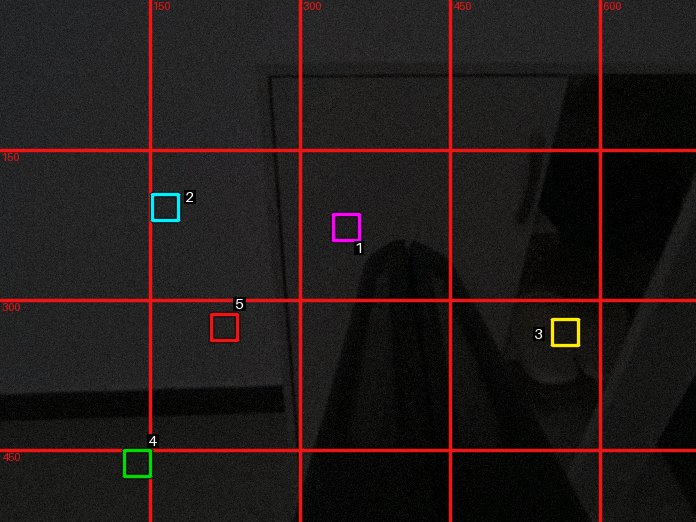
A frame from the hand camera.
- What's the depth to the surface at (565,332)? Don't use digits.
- seventy-three centimetres
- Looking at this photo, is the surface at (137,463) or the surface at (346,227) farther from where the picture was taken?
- the surface at (137,463)
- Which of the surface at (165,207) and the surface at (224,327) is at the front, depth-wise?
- the surface at (165,207)
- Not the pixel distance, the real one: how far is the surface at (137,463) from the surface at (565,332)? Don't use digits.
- sixty-seven centimetres
